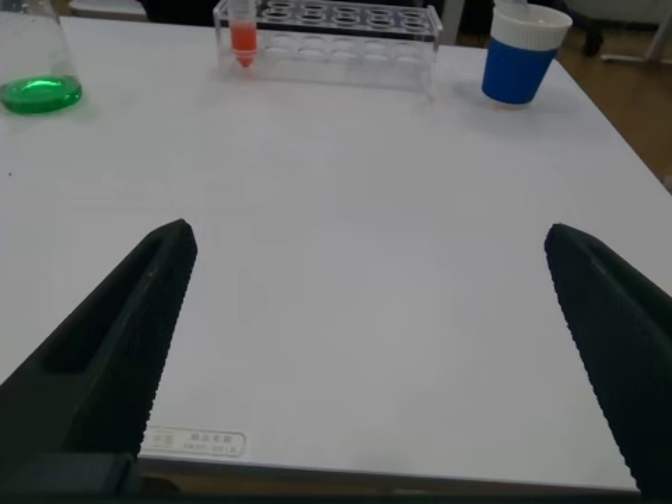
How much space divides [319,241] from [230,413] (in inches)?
5.50

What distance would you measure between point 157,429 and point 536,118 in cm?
46.9

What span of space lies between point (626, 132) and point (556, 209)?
2098 mm

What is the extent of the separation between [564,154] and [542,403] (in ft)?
0.94

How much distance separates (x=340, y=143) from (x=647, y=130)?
223.8 centimetres

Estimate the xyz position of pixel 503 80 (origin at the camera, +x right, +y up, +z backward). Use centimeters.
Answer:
(18.0, 18.4, -48.8)

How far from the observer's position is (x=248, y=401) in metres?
0.23

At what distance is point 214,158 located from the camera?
1.301 ft

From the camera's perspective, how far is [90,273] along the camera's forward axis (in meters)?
0.29

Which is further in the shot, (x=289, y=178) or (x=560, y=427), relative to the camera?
(x=289, y=178)

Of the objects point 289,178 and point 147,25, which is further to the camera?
point 147,25

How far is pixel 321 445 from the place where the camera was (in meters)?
0.22

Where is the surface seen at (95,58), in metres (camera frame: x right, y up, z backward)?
(-0.283, 0.228, -0.533)

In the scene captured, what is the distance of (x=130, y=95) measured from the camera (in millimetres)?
471

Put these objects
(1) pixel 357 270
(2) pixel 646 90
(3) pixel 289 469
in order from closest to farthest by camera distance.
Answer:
(3) pixel 289 469 < (1) pixel 357 270 < (2) pixel 646 90

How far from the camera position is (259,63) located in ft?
1.75

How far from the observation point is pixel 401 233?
34.0cm

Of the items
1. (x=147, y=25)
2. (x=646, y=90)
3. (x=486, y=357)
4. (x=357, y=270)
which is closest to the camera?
(x=486, y=357)

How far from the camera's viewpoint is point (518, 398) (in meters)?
0.25

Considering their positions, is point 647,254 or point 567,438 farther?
point 647,254

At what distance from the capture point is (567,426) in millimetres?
237

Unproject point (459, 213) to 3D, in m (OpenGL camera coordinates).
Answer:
(0.098, 0.031, -0.362)

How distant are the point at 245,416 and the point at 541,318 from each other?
191mm
